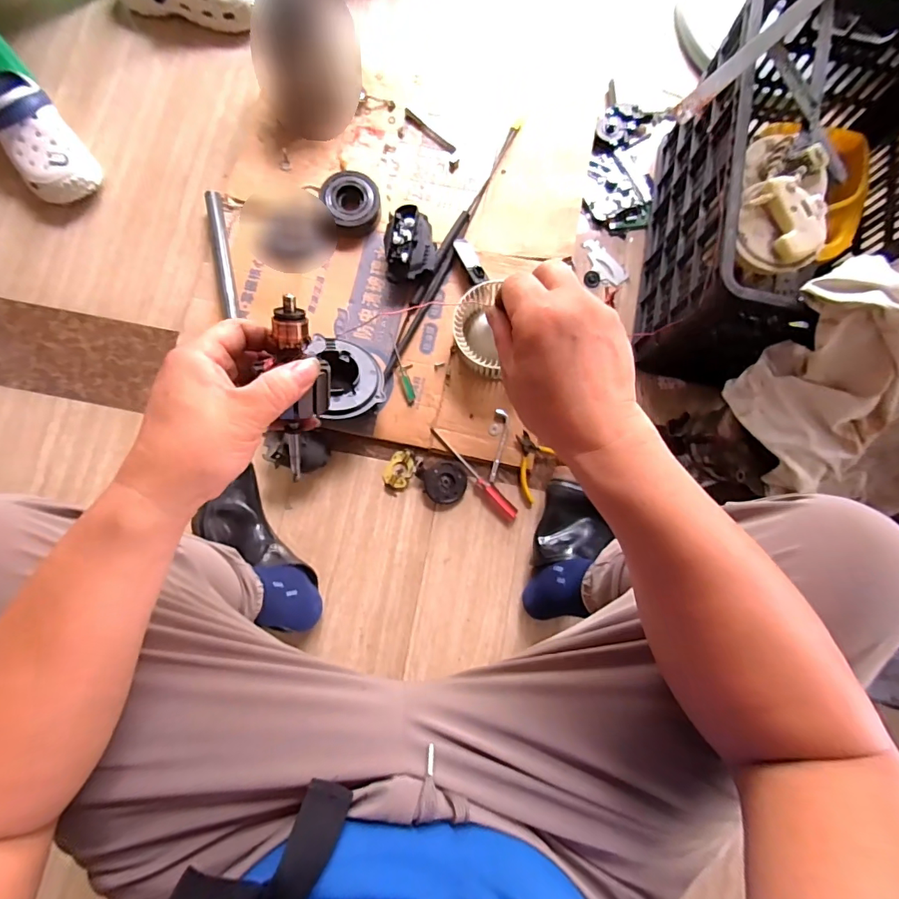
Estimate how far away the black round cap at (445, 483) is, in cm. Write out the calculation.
Edge pixels: (417, 476), (467, 476)
True size parallel to the image plane ≈ 8.3 cm
Size in the image = 467 − 417 = 50 px
Focal length ≈ 470 px
Distance from the camera = focal length × true size / size in the image = 470 × 8.3 / 50 = 78.0 cm
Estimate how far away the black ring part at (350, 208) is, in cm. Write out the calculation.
Edge pixels: (351, 171), (352, 237)
True size parallel to the image plane ≈ 11.6 cm
Size in the image = √((352 − 351)² + (237 − 171)²) = 66 px
Distance from the camera = focal length × true size / size in the image = 470 × 11.6 / 66 = 82.6 cm
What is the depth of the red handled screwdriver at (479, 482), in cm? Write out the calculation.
Edge pixels: (431, 429), (514, 520)
True size parallel to the image plane ≈ 20.6 cm
Size in the image = √((514 − 431)² + (520 − 429)²) = 123 px
Distance from the camera = focal length × true size / size in the image = 470 × 20.6 / 123 = 78.7 cm
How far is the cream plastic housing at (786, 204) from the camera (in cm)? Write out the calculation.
Edge pixels: (794, 133), (778, 274)
True size parallel to the image plane ≈ 18.2 cm
Size in the image = √((794 − 778)² + (274 − 133)²) = 142 px
Distance from the camera = focal length × true size / size in the image = 470 × 18.2 / 142 = 60.2 cm
